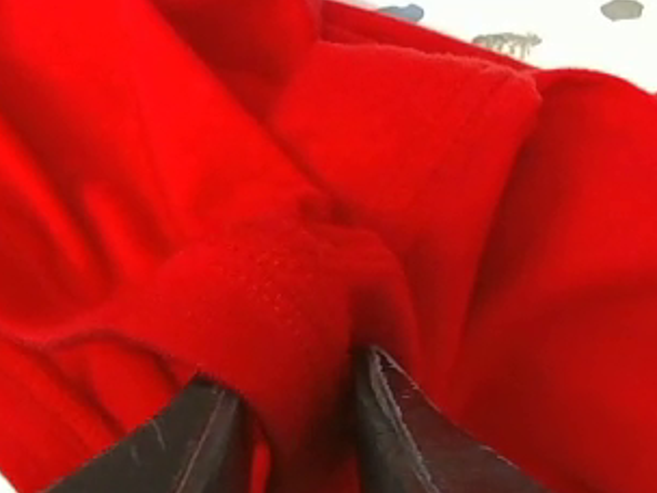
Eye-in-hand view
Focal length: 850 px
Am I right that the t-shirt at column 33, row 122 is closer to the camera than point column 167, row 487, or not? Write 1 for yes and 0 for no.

0

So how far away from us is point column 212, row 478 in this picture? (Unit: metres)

0.091 m

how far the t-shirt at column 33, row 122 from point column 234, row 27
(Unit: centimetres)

5.5 cm

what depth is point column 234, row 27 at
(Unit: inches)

8.2 in

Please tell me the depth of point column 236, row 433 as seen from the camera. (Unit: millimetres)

114 mm

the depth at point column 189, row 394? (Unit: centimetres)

11.6 cm

